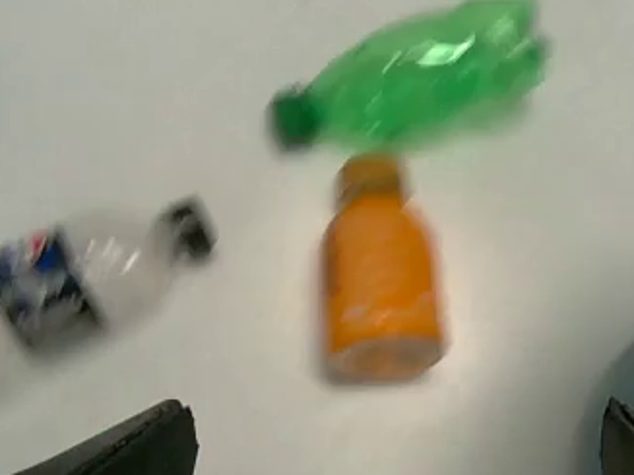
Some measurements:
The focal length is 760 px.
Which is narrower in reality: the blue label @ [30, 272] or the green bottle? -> the blue label
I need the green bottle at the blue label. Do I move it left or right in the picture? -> left
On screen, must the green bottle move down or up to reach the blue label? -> down
